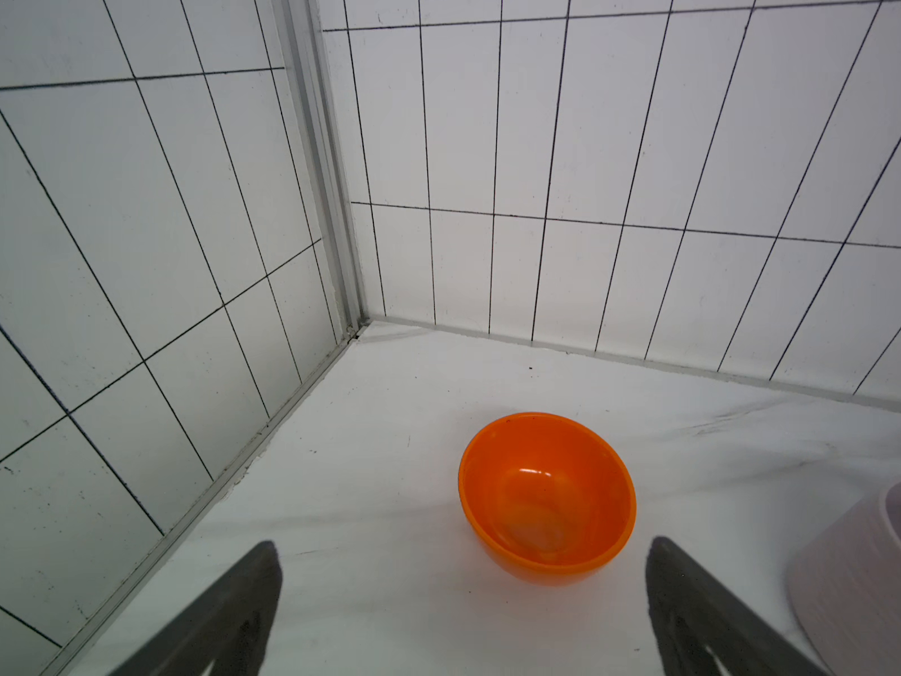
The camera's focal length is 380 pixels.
The fingertips would draw even with the pale mauve mug @ column 882, row 574 after a forward move of 5cm.
The gap from the gripper tips to the orange bowl @ column 547, row 497 is around 21cm.
Lining my fingers up with the pale mauve mug @ column 882, row 574 takes a sideways move of 21cm to the right.
